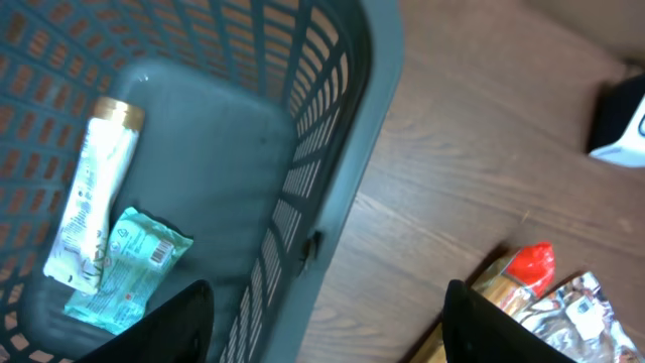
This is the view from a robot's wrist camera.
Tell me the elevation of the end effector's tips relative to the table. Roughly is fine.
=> 35 cm.
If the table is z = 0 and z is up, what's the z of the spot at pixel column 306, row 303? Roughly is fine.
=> 28 cm.
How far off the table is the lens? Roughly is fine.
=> 45 cm.
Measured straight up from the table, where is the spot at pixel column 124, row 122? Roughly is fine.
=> 7 cm.
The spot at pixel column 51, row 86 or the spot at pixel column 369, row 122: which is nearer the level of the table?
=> The spot at pixel column 51, row 86.
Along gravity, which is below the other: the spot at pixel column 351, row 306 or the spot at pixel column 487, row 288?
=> The spot at pixel column 351, row 306.
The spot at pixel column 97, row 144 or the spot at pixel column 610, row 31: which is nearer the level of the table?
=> The spot at pixel column 610, row 31.
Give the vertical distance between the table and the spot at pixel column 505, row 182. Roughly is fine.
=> 0 cm.
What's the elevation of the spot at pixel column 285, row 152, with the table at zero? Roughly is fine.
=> 3 cm.
